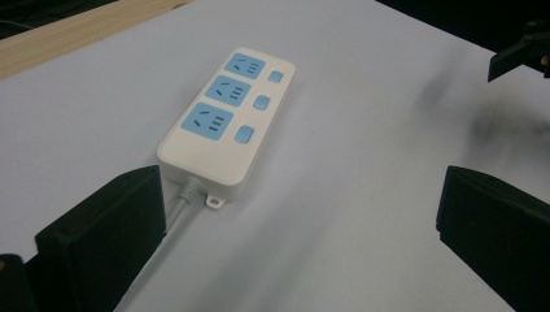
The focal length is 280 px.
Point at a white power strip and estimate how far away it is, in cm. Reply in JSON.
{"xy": [209, 147], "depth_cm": 22.4}
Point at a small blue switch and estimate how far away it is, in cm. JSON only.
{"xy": [245, 131], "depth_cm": 23.9}
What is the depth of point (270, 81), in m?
0.282
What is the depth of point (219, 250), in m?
0.207
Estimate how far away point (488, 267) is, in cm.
7.0
